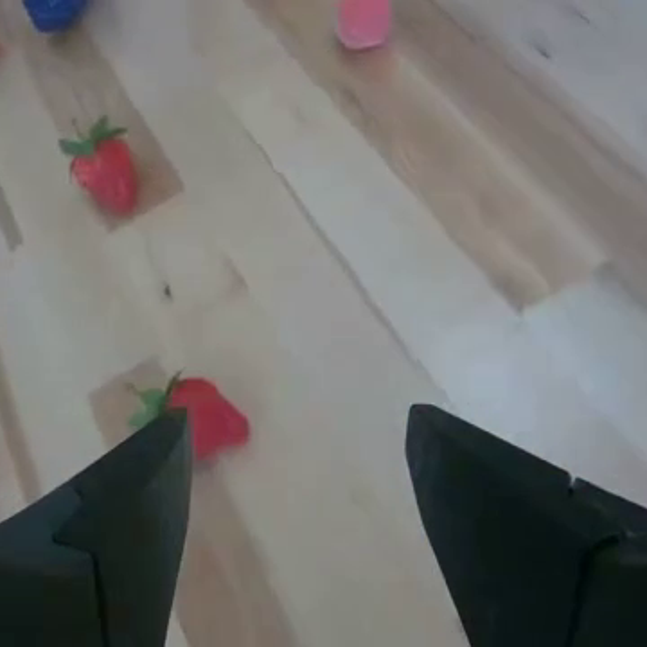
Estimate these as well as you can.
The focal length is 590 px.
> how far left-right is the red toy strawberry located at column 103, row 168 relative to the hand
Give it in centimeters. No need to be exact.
I'd say 8 cm to the left.
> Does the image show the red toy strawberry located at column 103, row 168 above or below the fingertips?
The red toy strawberry located at column 103, row 168 appears above the fingertips in the image.
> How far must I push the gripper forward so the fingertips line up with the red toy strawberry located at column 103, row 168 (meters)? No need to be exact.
Around 0.20 m to go.
